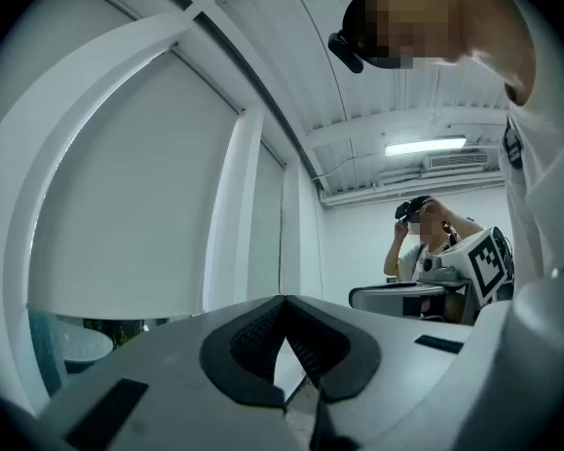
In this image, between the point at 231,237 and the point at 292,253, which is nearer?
the point at 231,237

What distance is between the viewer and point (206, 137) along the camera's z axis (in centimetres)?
75.4

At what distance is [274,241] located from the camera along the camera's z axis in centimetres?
136.7

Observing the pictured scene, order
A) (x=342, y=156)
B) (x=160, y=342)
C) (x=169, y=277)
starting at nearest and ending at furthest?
(x=160, y=342) < (x=169, y=277) < (x=342, y=156)

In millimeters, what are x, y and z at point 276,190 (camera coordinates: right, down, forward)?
(-60, -366, 1507)

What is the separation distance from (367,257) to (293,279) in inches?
68.35

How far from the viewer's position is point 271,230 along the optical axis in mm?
1348

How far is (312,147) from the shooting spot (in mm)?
1604

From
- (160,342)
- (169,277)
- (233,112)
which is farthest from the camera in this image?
(233,112)

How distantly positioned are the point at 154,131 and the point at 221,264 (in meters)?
0.71

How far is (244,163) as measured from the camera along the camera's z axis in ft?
2.71

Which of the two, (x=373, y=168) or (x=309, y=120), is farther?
(x=373, y=168)

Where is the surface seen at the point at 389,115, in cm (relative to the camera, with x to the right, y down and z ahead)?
(119.6, -122.0, 119.9)

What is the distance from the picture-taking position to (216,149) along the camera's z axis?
2.708ft

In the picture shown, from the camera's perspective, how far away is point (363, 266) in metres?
2.35

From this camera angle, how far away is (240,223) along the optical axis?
70.7cm

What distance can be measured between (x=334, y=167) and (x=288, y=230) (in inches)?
56.84

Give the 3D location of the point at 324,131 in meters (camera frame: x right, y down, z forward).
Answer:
(0.501, -1.097, 1.507)

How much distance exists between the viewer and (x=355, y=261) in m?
2.42

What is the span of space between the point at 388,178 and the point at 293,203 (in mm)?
1815

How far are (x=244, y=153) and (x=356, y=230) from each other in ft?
7.86

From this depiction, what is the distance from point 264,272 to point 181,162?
96.4cm

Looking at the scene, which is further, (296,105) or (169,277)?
(296,105)
